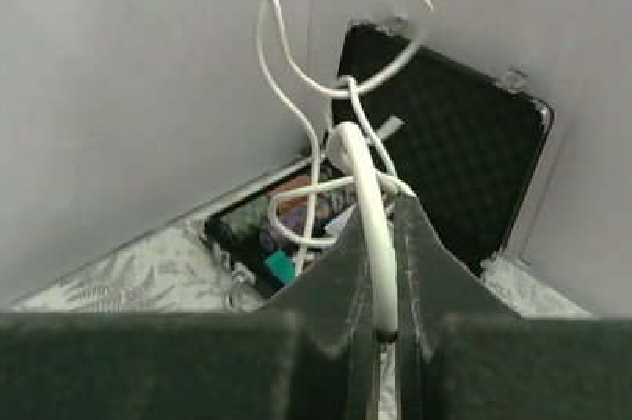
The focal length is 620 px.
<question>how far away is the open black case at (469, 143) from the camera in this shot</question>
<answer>About 0.744 metres.</answer>
